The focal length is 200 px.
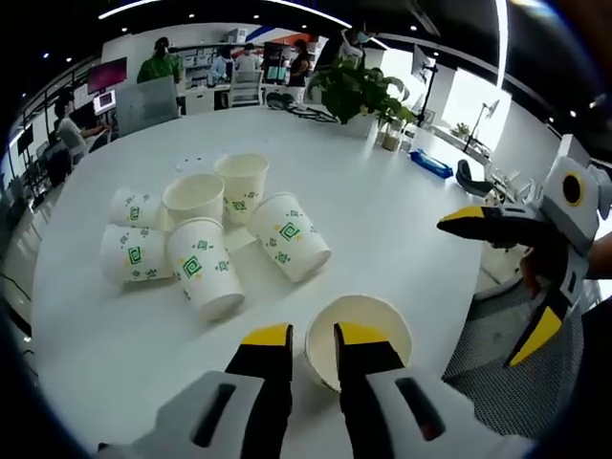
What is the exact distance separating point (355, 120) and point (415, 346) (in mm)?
727

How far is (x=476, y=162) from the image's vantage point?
1.173m

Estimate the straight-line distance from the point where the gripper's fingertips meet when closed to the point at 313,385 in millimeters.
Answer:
98

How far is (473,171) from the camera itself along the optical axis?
862 millimetres

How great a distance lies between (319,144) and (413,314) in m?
0.514

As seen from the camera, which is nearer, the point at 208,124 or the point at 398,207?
the point at 398,207

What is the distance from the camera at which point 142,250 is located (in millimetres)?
154

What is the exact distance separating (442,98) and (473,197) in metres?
5.414

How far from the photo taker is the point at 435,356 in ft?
0.560

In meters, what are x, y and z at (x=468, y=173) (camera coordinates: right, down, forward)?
(0.611, -0.215, 0.587)

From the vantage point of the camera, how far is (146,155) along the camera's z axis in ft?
1.362

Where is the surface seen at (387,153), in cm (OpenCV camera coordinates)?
(26.9, -26.4, 63.8)

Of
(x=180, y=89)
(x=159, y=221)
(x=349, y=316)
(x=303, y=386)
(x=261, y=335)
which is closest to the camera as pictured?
(x=261, y=335)

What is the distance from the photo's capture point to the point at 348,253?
27.4 centimetres

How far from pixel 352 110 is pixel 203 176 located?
61.3cm

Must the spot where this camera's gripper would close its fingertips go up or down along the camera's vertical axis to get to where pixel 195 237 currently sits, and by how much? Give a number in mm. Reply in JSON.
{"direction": "up", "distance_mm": 42}

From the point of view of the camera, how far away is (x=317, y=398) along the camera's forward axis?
13.7 centimetres

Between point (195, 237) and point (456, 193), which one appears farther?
point (456, 193)

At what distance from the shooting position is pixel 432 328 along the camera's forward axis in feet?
0.653

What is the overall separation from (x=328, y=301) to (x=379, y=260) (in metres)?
0.102

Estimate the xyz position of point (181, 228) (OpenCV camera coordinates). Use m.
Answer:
(-0.126, -0.001, 0.167)

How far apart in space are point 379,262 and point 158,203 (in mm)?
315

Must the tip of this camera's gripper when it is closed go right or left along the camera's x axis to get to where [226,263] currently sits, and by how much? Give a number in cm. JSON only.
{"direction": "left", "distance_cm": 7.5}

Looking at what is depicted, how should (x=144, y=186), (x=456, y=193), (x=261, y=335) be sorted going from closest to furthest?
(x=261, y=335)
(x=144, y=186)
(x=456, y=193)

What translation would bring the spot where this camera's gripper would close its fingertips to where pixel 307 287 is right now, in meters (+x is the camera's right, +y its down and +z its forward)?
(-0.001, 0.017, 0.102)

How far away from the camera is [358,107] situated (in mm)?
610

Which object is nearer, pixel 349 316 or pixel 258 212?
pixel 349 316
